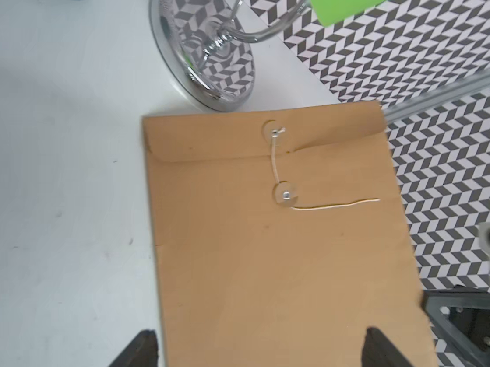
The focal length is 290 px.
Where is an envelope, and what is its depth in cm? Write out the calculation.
Pixel: (279, 280)
Edge pixels: (158, 273), (413, 249)
Size in pixels = sqrt((413 - 158)**2 + (273 - 249)**2) = 256 px
Real size ~ 23.5 cm
Distance from the camera = focal length * real size / size in pixels = 290 * 23.5 / 256 = 26.6 cm
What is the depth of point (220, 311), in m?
0.249
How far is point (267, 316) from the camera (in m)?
0.253
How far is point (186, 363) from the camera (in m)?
0.237
